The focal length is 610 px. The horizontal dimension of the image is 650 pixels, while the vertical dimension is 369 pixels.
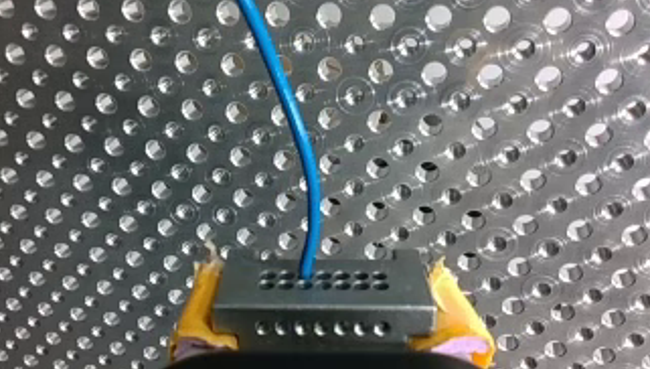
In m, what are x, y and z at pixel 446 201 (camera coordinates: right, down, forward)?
(0.050, 0.007, 0.253)

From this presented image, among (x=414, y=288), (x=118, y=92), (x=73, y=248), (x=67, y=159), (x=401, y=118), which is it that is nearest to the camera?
(x=414, y=288)

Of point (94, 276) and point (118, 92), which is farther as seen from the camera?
point (94, 276)

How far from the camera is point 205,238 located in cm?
28.7

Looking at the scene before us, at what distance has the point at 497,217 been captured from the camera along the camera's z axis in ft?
0.82

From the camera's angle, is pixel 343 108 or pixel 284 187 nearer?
pixel 343 108

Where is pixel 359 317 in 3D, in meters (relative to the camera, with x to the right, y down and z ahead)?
(0.006, 0.024, 0.110)

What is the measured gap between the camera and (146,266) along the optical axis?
0.30m

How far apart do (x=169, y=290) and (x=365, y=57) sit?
0.514ft

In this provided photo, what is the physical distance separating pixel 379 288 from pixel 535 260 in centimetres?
15.8

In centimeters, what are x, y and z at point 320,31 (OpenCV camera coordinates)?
(-0.2, -5.8, 23.3)

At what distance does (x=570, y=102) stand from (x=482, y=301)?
0.308 ft

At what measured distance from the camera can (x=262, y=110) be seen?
0.828 ft

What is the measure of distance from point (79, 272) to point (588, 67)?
255 mm

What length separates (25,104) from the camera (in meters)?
0.28

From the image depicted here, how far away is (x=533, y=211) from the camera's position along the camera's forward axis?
0.24 meters

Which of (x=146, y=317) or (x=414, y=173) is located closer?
(x=414, y=173)

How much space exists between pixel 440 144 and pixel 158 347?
0.621 feet

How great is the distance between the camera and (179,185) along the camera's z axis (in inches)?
10.91

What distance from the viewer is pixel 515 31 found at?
0.22m

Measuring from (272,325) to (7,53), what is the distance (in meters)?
0.22

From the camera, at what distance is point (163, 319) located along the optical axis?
0.32 meters

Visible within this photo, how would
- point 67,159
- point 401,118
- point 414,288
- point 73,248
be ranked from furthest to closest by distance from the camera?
point 73,248 → point 67,159 → point 401,118 → point 414,288
